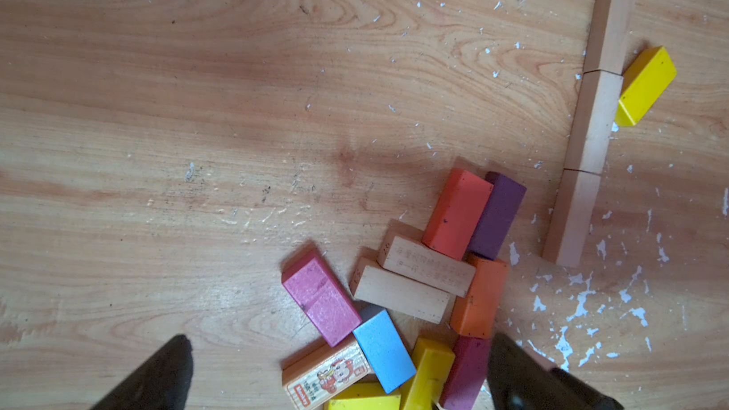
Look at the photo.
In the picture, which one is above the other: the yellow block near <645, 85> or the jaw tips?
the yellow block near <645, 85>
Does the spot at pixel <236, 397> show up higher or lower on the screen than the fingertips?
lower
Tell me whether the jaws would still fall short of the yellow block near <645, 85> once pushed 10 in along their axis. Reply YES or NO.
NO
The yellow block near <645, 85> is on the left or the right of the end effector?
right
